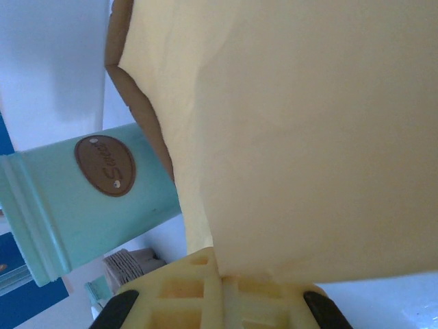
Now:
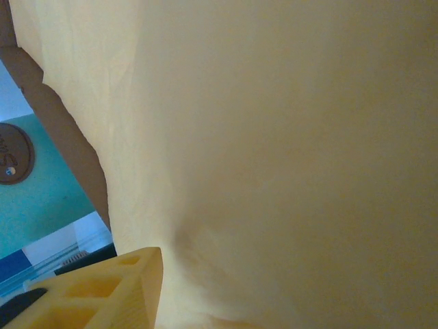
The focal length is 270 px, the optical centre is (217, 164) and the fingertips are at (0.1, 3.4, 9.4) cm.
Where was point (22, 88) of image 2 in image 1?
[130, 106]
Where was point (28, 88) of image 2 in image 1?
[135, 107]
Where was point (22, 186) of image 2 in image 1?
[124, 198]
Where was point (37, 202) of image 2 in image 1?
[132, 213]
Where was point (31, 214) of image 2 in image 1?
[123, 226]
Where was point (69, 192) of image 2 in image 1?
[158, 205]
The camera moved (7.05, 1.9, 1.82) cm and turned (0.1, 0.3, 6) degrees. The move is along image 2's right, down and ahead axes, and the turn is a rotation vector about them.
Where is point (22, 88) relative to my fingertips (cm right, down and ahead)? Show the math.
In image 1: (130, 106)
Lens distortion: small
With the camera's turn undone = (130, 106) rotated by (-0.1, -0.3, -6) degrees = (123, 116)
Disparity in x = 123 - 22 = 101 px
Pixels from centre = 123 - 217 = -94 px
Depth = (focal length × move right - pixels from centre × move ahead) / disparity = (270 × 7.05 - (-94) × 1.82) / 101 = (1903.5 - (-171.08)) / 101 = 2074.58 / 101 = 20.5 cm
Right of the camera ≈ -15.0 cm
Down from the camera ≈ -5.8 cm
From the fingertips = (right, down, depth) - fingertips = (-15.0, -5.8, 20.5) - (0.1, 3.4, 9.4) = (-15.1, -9.2, 11.1) cm
Would the fingertips close on that exact spot? no
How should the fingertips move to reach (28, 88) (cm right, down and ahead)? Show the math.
In image 1: (135, 107)
Lens distortion: small
With the camera's turn undone = (135, 107) rotated by (-0.1, -0.3, -6) degrees = (128, 116)
Disparity in x = 128 - 28 = 100 px
Pixels from centre = 128 - 217 = -89 px
Depth = (focal length × move right - pixels from centre × move ahead) / disparity = (270 × 7.05 - (-89) × 1.82) / 100 = (1903.5 - (-161.98)) / 100 = 2065.48 / 100 = 20.7 cm
Right of the camera ≈ -14.8 cm
Down from the camera ≈ -5.9 cm
From the fingertips = (right, down, depth) - fingertips = (-14.8, -5.9, 20.7) - (0.1, 3.4, 9.4) = (-14.9, -9.3, 11.3) cm
Would the fingertips close on that exact spot? no
